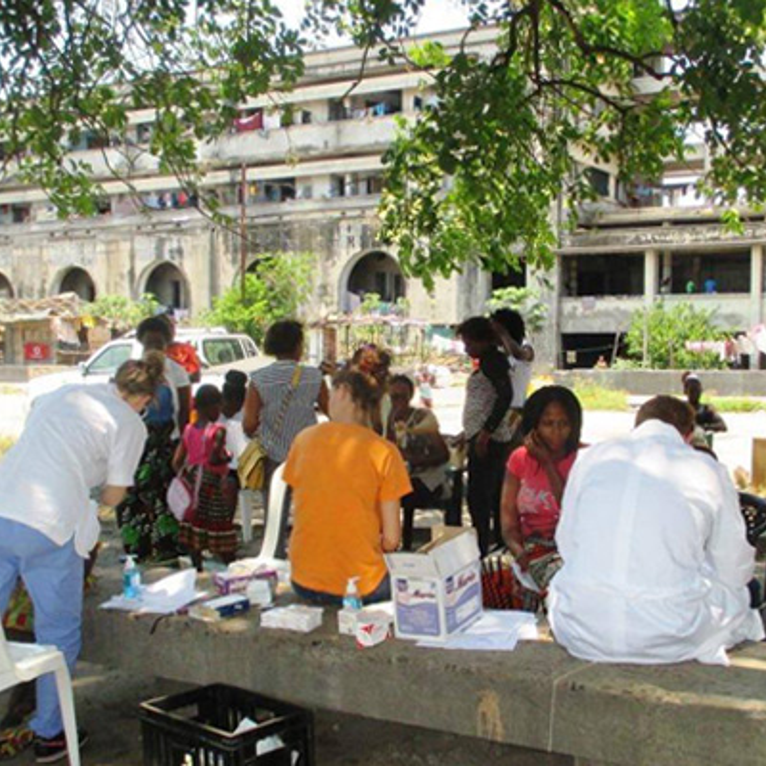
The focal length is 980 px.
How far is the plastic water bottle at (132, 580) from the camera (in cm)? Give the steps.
Edge pixels: (133, 555), (132, 599)
True span ~ 19.1 cm
Apparent span = sqrt((133 - 132)**2 + (599 - 555)**2) = 44 px
Depth = focal length * true span / apparent span = 980 * 19.1 / 44 = 425.4 cm
